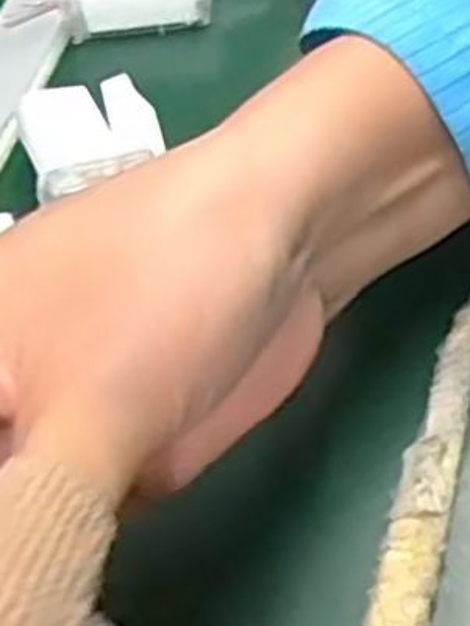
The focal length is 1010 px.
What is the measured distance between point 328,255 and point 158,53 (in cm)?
22.1

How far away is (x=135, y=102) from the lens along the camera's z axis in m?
0.36

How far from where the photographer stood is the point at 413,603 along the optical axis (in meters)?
0.21

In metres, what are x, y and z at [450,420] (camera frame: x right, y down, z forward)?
(0.053, 0.026, 0.247)

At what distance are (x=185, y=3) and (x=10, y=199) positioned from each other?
0.11 metres

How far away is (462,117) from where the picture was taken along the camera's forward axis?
0.23m

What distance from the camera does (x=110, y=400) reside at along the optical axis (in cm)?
16.3

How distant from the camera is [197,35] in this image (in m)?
0.41

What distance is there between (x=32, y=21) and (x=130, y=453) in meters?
0.29

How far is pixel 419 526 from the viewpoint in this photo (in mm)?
225

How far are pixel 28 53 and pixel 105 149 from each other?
0.219 feet

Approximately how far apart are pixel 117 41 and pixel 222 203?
0.790ft

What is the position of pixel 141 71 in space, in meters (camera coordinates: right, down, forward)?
(-0.038, -0.098, 0.408)

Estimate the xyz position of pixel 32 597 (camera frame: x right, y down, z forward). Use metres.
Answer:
(-0.027, 0.038, 0.142)

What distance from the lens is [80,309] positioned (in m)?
0.17

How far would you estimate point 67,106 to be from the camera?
361mm

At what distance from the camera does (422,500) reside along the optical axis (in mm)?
229
